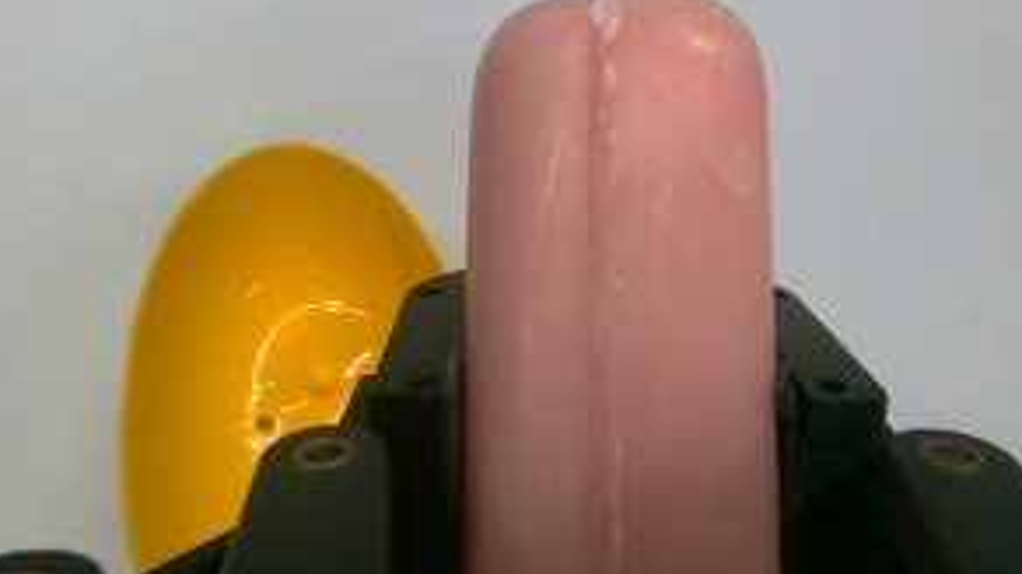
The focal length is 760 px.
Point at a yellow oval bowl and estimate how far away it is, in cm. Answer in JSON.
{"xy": [250, 369], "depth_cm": 18.0}
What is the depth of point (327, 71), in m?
0.23
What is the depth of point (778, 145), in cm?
24.2
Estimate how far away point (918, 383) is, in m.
0.23
